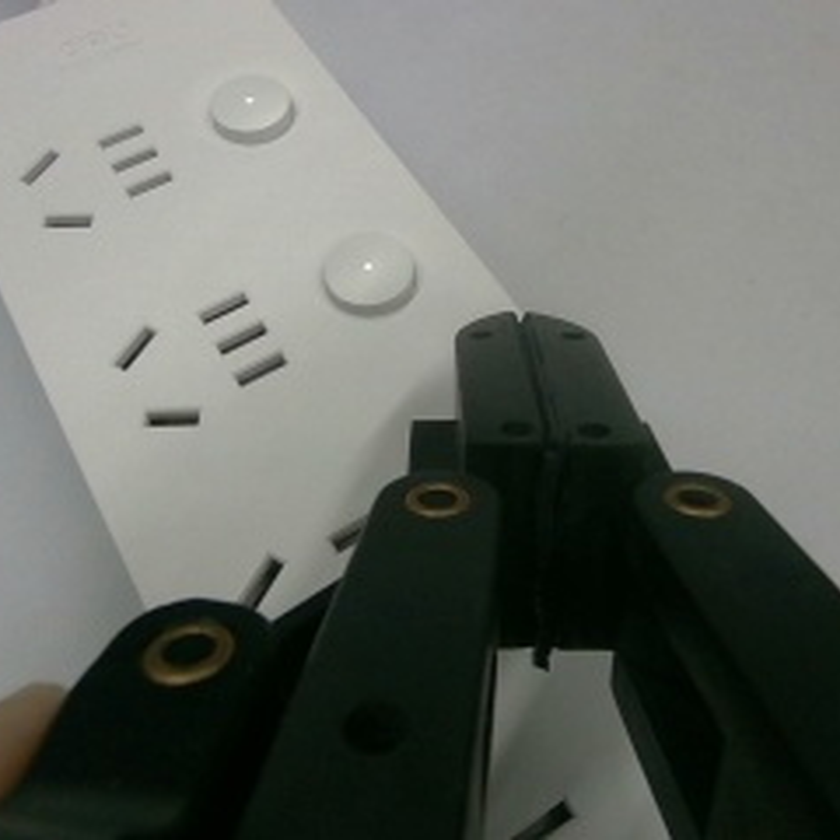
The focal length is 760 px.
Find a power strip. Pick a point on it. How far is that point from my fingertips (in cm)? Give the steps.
Where the fingertips would meet: pixel (533, 434), depth ≈ 11.2 cm
Power strip: pixel (236, 271), depth ≈ 12.2 cm
Forward = object depth − fingertip depth = 12.2 − 11.2 = 1.0 cm
Right of the fingertips ≈ -4.7 cm
Down from the fingertips ≈ -2.6 cm
Total distance = √(forward² + right² + down²) = √(1.0² + (-4.7)² + (-2.6)²) = 5.5 cm
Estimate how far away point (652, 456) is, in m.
0.09
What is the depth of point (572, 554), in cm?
8.5
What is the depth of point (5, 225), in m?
0.13
